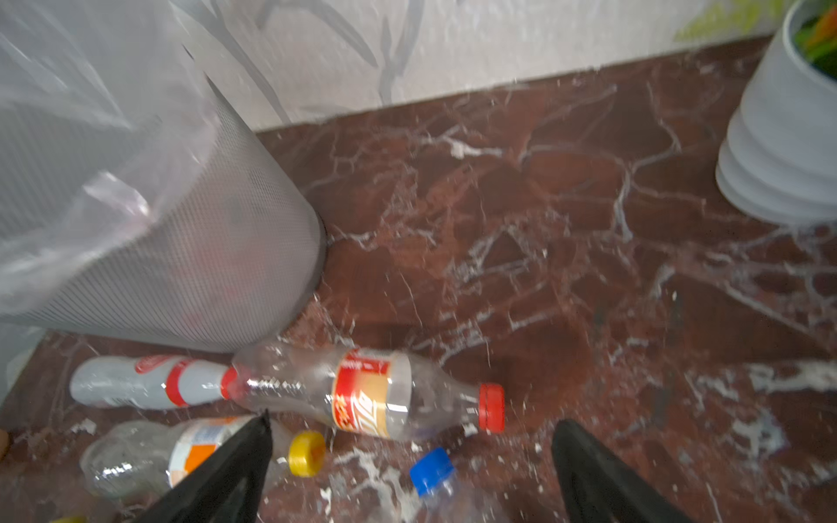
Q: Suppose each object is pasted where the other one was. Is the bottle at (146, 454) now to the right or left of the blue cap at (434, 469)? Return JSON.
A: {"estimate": "right"}
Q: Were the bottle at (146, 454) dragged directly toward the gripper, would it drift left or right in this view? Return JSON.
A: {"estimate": "right"}
